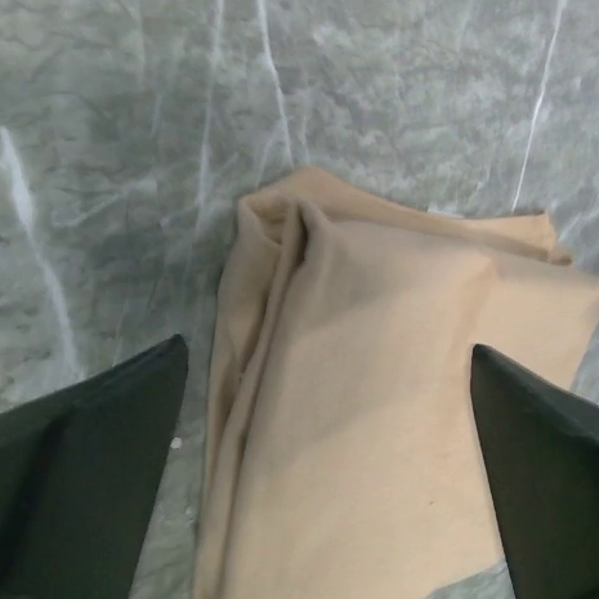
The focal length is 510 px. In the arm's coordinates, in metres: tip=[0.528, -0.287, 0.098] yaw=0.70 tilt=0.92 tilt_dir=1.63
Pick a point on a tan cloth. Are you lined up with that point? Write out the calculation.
Tan cloth: at (347, 492)
Going straight down, the gripper lands at: (237, 313)
Gap right in the image ≈ 0.044 m
Gap up in the image ≈ -0.087 m
Image right, in the arm's axes = (cos(yaw), sin(yaw)) = (cos(0.70), sin(0.70)) = (0.765, 0.644)
Image up, in the arm's axes = (-sin(yaw), cos(yaw)) = (-0.644, 0.765)
Move = gap right × image right + gap up × image up = 0.044 × (0.765, 0.644) + (-0.087) × (-0.644, 0.765) = (0.090, -0.038) m
New position = tip + move = (0.528, -0.287) + (0.090, -0.038) = (0.618, -0.325) m
Distance to move = √(0.090² + (-0.038)²) = 0.098 m
Lined up (within 0.02 m)? 0.098 ≥ 0.02, so no
